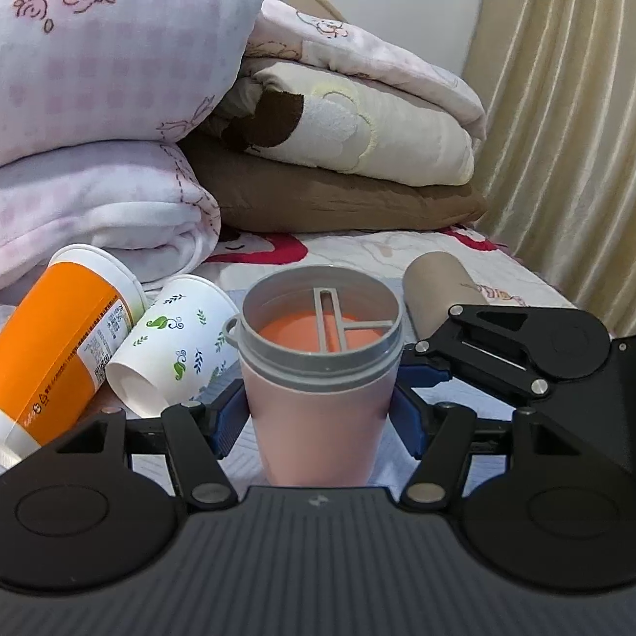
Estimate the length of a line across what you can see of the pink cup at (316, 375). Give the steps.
Real size ≈ 4.9 cm
Edge pixels: (243, 375), (394, 377)
Apparent size = √((394 - 243)² + (377 - 375)²) = 151 px
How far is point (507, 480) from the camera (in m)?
0.057
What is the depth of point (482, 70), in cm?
103.0
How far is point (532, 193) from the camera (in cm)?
100.0
